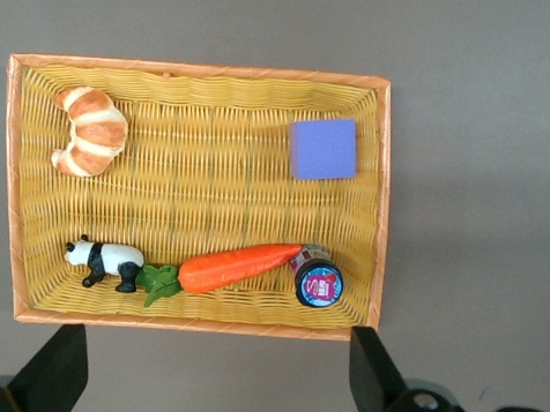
### what length is the tray
I need it in cm. Return JSON.
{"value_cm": 39.6}

### Along the viewing direction, how far away is the tray (cm)? Return JSON.
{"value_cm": 52.5}

### Width across the tray, please. I need it in cm. Return JSON.
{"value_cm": 27.8}

